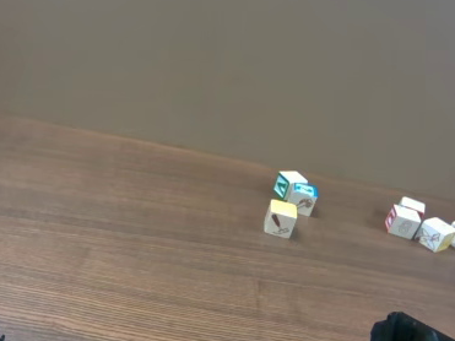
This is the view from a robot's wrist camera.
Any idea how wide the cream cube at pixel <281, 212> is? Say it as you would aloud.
three centimetres
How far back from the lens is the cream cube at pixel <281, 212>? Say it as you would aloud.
forty-five centimetres
